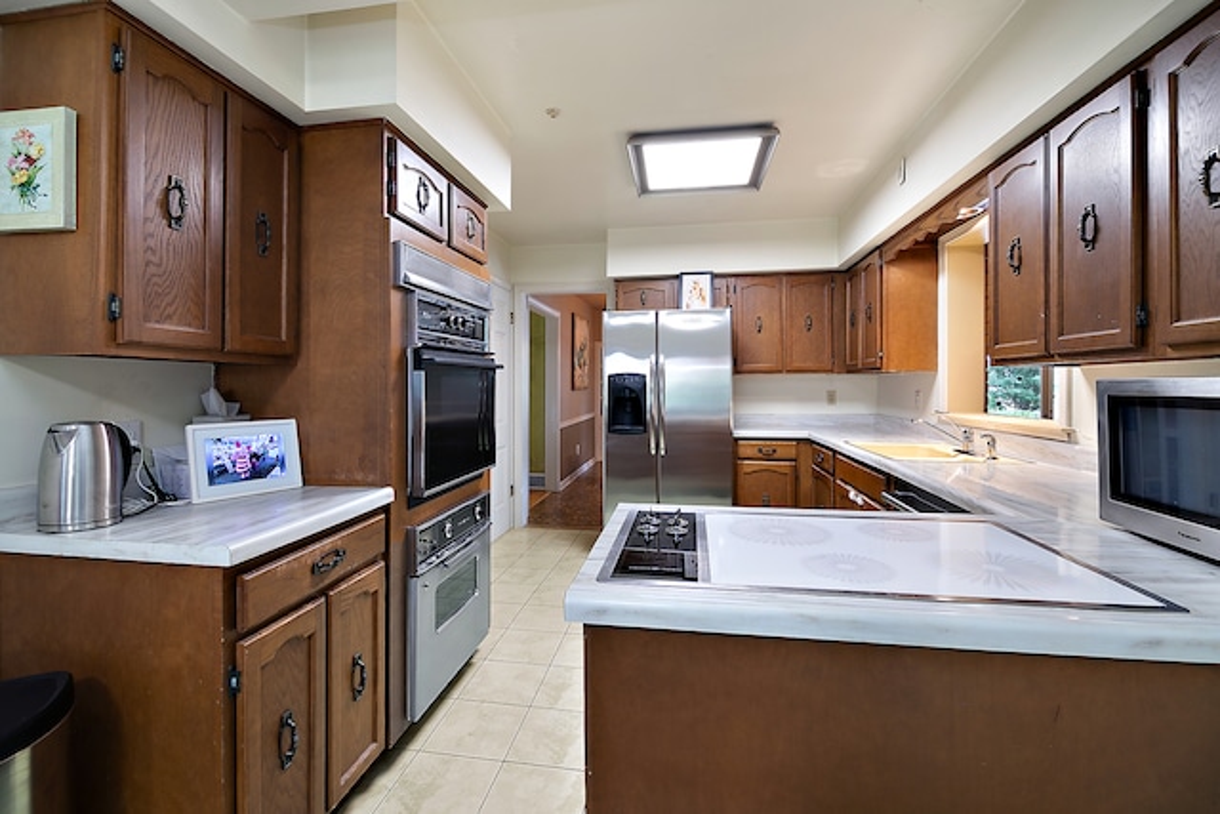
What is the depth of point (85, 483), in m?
1.245
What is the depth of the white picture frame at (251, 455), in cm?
165.0
